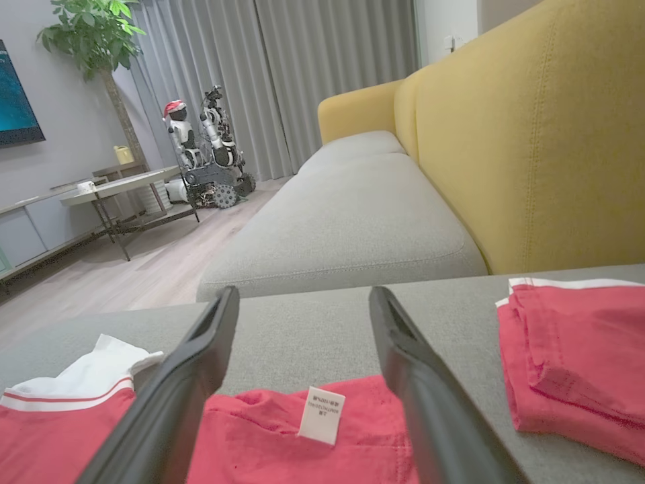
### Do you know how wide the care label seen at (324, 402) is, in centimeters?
Approx. 2.6 centimeters.

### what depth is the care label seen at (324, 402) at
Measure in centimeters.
Approx. 22.9 centimeters.

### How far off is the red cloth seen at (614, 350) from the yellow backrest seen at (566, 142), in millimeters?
Approx. 324 millimeters.

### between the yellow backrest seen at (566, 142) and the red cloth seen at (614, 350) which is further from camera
The yellow backrest.

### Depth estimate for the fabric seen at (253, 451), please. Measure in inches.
Approx. 8.4 inches.

